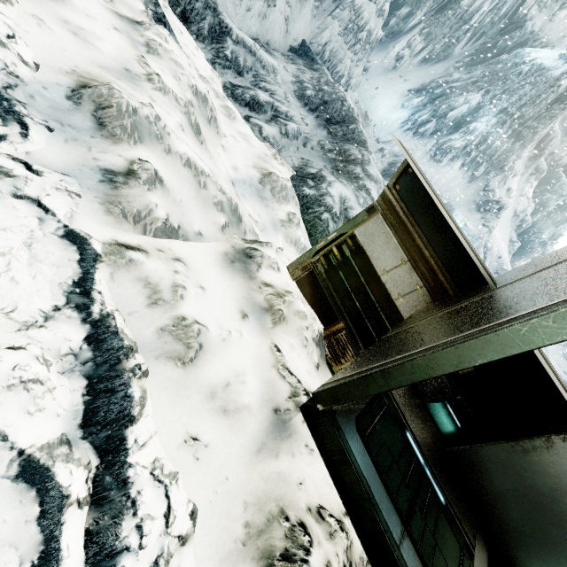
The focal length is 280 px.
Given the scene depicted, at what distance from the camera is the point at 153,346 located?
11.6 feet

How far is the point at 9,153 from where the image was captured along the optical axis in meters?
3.41

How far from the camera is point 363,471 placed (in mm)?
2299

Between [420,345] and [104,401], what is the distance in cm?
298

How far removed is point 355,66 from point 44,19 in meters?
20.1

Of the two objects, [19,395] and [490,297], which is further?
[490,297]

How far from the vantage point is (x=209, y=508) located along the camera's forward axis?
122 inches

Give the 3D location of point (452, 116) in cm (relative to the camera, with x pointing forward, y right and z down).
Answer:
(2498, 1487, -1472)

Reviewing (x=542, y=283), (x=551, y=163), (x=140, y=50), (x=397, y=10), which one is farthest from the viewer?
(x=551, y=163)

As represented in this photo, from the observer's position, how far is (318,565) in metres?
3.15

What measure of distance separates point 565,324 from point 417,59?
3728 centimetres

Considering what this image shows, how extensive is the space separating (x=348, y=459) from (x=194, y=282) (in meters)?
3.23

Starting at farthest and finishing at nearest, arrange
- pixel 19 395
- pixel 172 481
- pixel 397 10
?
pixel 397 10
pixel 172 481
pixel 19 395

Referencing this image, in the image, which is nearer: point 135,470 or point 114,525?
point 114,525

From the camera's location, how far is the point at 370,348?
3.20m

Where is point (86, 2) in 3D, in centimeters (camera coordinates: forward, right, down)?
(611, -425, -607)

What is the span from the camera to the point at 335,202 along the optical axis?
10.2 meters

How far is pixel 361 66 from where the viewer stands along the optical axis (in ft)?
67.4

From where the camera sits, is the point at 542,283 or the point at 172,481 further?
the point at 172,481

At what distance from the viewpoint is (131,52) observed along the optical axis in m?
6.35

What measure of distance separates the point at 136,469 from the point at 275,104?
1331 centimetres

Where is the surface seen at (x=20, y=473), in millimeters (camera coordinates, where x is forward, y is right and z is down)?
(2170, -2011, 1455)

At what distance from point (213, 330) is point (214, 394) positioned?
2.93ft
